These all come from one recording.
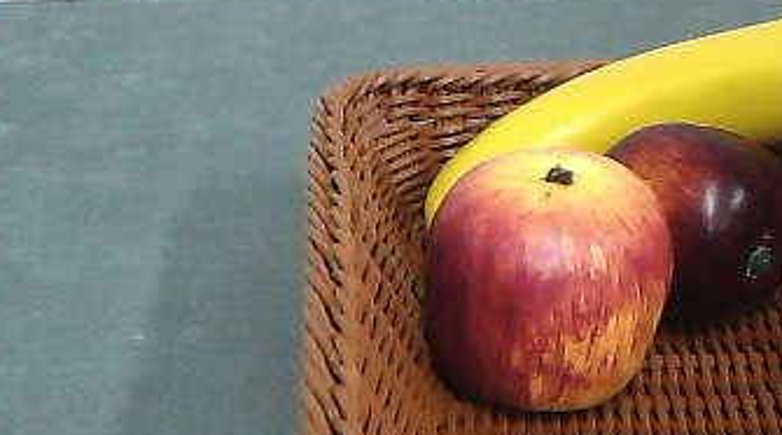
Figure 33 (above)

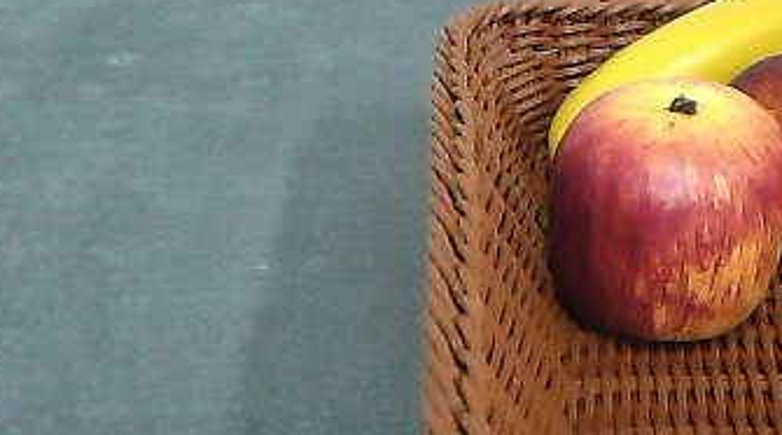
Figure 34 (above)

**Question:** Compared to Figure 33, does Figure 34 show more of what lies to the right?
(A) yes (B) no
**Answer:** (B) no

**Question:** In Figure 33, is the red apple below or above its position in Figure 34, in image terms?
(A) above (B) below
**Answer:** (B) below

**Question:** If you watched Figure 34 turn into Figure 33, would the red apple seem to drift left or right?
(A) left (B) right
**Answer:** (A) left

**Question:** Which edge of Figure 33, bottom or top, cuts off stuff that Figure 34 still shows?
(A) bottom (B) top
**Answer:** (A) bottom

